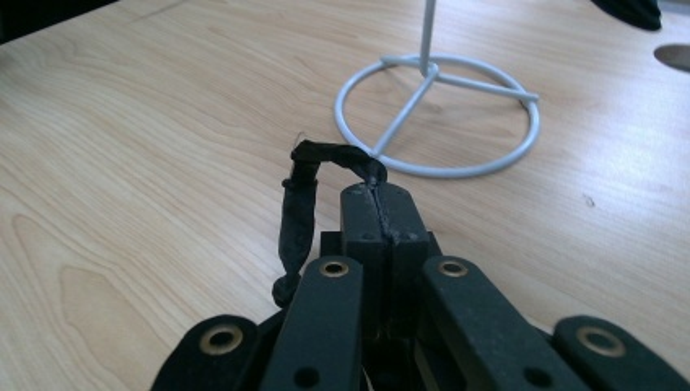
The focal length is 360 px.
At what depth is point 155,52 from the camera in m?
0.326

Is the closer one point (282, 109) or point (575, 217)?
point (575, 217)

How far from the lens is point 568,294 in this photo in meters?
0.155

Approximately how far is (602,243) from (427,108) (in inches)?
5.23

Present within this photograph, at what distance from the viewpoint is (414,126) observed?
23.6 cm

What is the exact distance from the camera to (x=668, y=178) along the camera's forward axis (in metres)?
0.195

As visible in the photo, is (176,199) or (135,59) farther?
(135,59)

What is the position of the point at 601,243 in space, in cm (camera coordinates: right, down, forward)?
(12.5, 2.4, 17.0)

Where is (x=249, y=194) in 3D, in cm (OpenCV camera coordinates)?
(-5.4, 0.0, 20.3)

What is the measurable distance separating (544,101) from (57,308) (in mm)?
309

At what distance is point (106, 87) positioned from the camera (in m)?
0.291

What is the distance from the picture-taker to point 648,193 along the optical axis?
0.620 ft

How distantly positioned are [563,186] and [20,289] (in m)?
0.285

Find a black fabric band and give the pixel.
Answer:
(300, 212)

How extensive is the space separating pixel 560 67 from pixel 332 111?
0.182m

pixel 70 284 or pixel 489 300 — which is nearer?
pixel 489 300

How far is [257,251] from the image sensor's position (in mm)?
178

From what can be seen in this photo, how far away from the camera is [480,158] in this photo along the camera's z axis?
212mm
